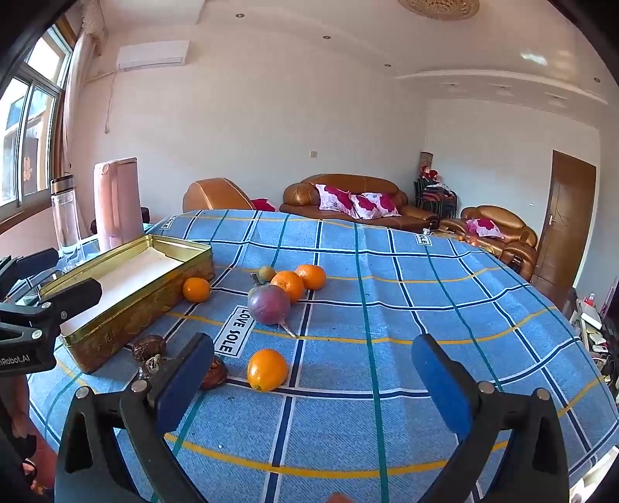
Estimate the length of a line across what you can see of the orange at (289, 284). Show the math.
True span ≈ 4.5 cm
Edges: (277, 273), (301, 295)
Span in pixels = sqrt((301 - 277)^2 + (295 - 273)^2) = 33 px
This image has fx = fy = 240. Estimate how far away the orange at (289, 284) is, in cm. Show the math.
Distance from the camera = focal length * true span / span in pixels = 240 * 4.5 / 33 = 32.7 cm
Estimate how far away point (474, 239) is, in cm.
183.8
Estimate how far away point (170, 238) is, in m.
0.396
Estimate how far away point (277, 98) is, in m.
2.263
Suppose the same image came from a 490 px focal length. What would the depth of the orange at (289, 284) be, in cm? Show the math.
Distance from the camera = focal length * true span / span in pixels = 490 * 4.5 / 33 = 66.8 cm
